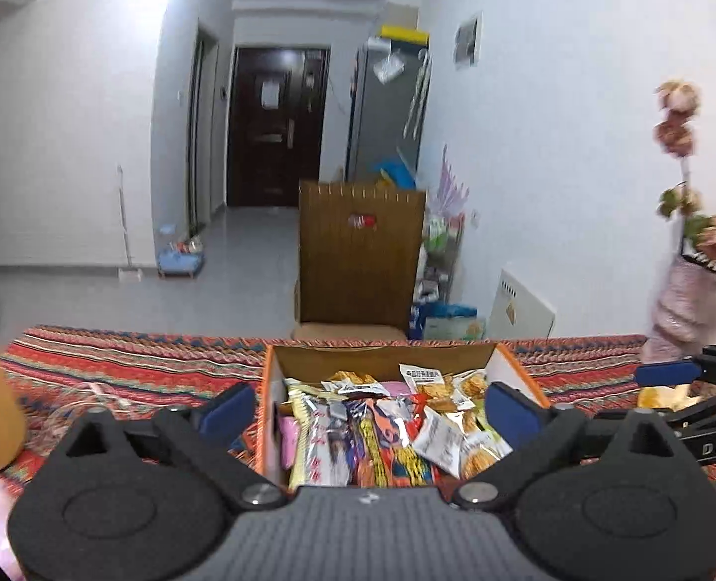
As for the spot at pixel (534, 231) and the red patterned tablecloth at pixel (125, 361), the farther away is the spot at pixel (534, 231).
Relative to the camera, the spot at pixel (404, 237) sits at a depth of 116 cm.
From the camera's viewpoint, the farther of the brown chair at pixel (359, 261) and the snack box at pixel (274, 376) is the brown chair.
Measured from the camera, the farther of the spot at pixel (629, 238) and the spot at pixel (267, 315) is the spot at pixel (267, 315).
Of the two, the spot at pixel (684, 370) and the spot at pixel (594, 370), the farther is the spot at pixel (594, 370).
The spot at pixel (493, 309) lies at roughly 160 cm from the camera.
The real-world distance between the brown chair at pixel (359, 261) and the red patterned tablecloth at pixel (125, 361) is approximately 79 cm.
